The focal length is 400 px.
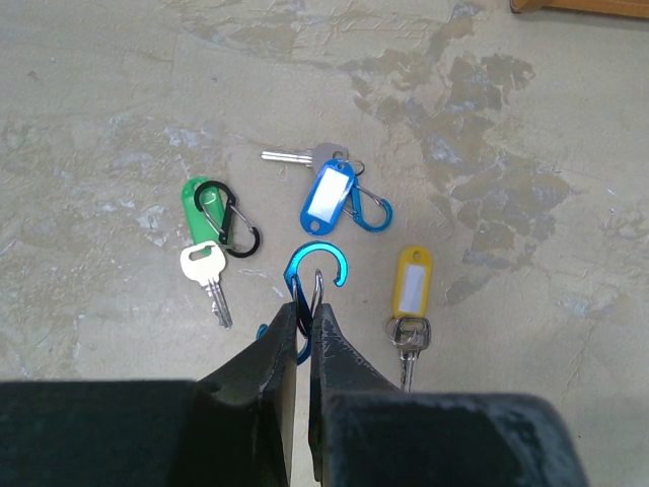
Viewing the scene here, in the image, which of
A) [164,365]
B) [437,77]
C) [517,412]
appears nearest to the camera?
[517,412]

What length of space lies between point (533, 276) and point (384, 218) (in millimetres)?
106

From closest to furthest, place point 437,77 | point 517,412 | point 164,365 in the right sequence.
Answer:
point 517,412, point 164,365, point 437,77

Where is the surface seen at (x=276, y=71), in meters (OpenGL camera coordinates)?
(-0.034, 0.112, -0.250)

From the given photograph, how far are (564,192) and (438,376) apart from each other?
0.15 meters

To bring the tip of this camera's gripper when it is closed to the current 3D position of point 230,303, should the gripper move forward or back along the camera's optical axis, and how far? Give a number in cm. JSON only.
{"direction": "forward", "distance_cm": 8.9}

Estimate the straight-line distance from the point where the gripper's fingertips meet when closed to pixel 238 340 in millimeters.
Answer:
104

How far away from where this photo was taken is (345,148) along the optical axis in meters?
0.25

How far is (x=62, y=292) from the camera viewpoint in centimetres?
22.7

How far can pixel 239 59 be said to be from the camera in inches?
9.77

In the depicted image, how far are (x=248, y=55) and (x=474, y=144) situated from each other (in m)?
0.16

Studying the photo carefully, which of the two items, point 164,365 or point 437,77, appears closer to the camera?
point 164,365

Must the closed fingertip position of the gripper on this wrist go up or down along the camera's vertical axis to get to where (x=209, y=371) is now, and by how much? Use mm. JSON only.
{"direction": "down", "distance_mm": 49}

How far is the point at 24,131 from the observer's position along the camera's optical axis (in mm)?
232

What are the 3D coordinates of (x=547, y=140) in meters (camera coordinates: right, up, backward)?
(0.147, 0.072, -0.265)

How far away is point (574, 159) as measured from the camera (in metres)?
0.27

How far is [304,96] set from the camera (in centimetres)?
25.1

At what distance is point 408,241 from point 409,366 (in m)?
0.08

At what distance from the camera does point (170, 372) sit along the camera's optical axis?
0.23 meters

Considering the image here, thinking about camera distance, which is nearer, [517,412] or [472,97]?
[517,412]

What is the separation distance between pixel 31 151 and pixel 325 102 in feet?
0.59

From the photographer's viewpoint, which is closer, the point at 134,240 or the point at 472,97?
the point at 134,240

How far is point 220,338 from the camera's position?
0.23 meters

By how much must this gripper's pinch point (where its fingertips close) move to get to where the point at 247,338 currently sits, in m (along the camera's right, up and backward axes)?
(-0.041, -0.030, -0.088)

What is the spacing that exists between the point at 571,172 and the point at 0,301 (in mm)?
365

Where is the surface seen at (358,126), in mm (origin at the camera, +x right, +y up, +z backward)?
(18, 77, -253)

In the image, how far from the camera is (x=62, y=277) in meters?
0.23
